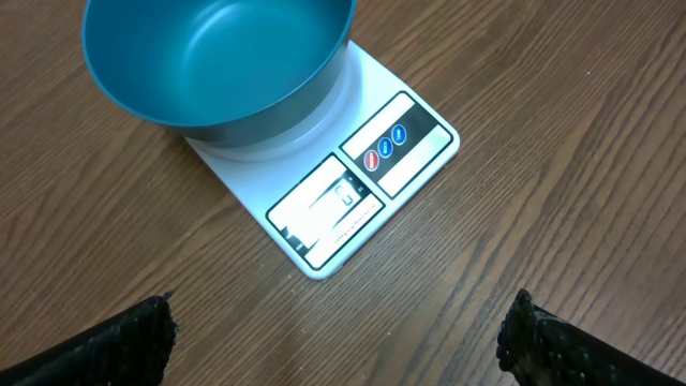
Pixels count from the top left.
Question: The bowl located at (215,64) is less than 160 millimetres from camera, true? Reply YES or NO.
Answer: NO

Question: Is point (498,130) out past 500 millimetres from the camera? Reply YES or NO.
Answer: NO

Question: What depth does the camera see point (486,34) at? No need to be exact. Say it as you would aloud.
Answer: Three hundred millimetres

